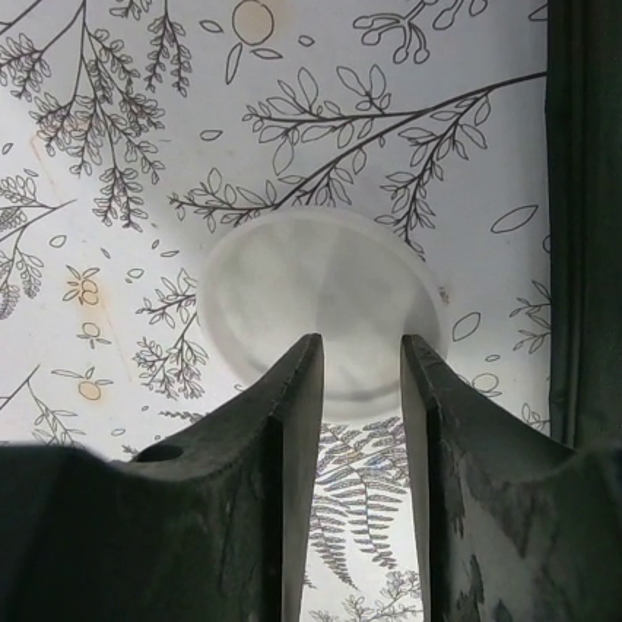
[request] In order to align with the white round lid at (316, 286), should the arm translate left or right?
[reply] left
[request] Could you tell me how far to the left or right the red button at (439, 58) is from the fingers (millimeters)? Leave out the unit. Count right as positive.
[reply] no red button in this image
